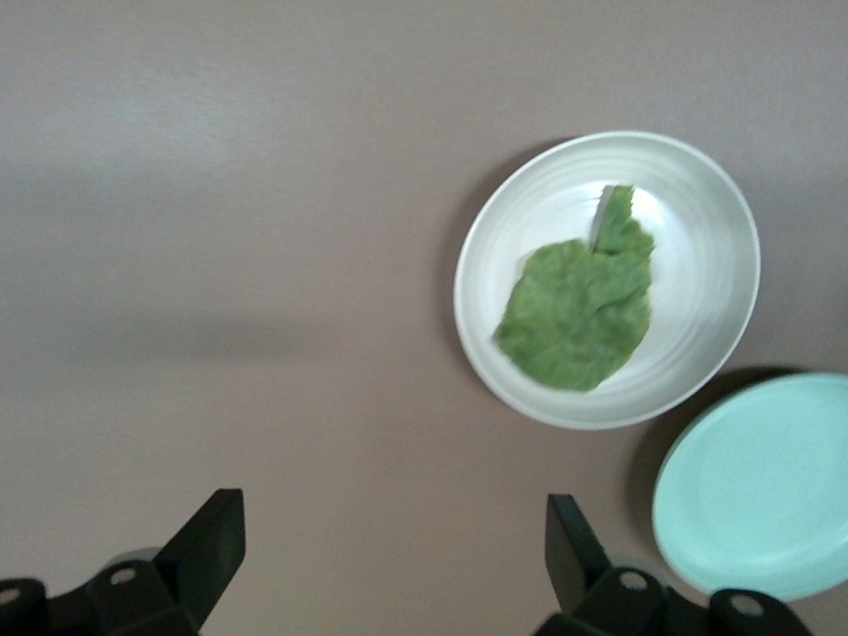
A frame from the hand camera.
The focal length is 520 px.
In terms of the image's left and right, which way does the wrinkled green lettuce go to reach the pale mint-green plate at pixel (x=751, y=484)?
right

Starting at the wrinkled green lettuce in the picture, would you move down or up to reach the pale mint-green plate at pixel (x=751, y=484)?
down

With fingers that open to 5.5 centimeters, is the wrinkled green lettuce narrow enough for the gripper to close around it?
no

